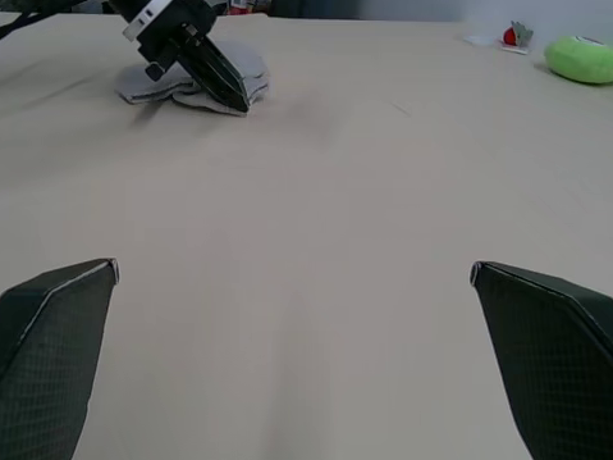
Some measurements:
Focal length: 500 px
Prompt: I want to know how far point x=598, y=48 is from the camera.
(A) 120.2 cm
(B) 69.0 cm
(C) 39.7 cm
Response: B

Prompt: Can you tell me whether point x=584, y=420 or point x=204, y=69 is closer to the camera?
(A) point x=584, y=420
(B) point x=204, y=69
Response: A

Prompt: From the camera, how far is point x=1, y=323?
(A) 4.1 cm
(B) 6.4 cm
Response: B

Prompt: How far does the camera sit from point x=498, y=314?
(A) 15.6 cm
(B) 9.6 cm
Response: B

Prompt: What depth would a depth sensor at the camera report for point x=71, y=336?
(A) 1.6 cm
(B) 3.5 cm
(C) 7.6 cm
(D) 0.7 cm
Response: C

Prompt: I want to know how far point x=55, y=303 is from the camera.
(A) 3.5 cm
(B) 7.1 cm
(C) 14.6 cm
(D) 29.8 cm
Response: B

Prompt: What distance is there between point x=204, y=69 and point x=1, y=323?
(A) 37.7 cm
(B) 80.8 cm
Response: A

